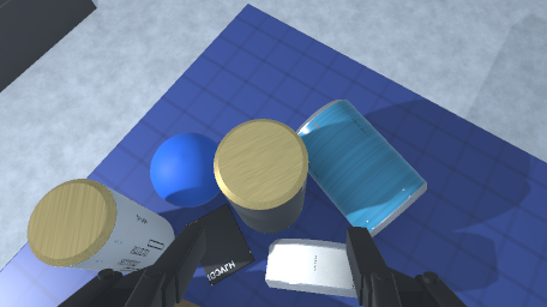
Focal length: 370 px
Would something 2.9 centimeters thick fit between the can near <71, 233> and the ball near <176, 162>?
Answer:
no
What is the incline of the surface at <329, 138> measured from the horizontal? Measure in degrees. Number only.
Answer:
20
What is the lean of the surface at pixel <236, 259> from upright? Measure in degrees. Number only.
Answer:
89
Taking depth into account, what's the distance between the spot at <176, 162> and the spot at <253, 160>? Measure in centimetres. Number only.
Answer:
8.9
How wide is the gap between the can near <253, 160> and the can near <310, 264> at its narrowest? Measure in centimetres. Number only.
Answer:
1.2
